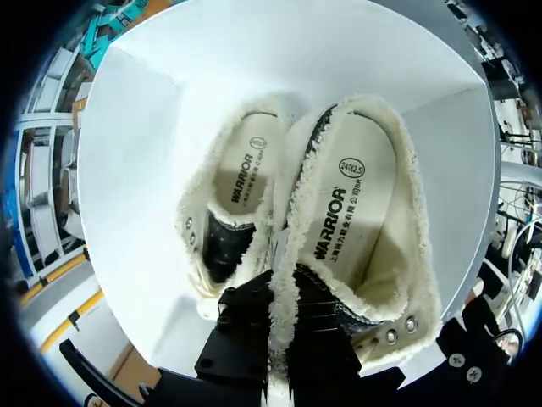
The distance between the lens and point 254,148 is 17.0 cm.
Point 224,92 has a depth from the camera of 17.5 cm.
Between point 231,277 and point 183,337, the lens is nearest to point 231,277.
The actual distance between point 183,337 and point 231,277 is close to 18.5 cm.
A straight line from point 257,125 to point 213,254 would be 13.0 cm long.
The estimated depth of point 257,125 from the camera is 16.1 cm.
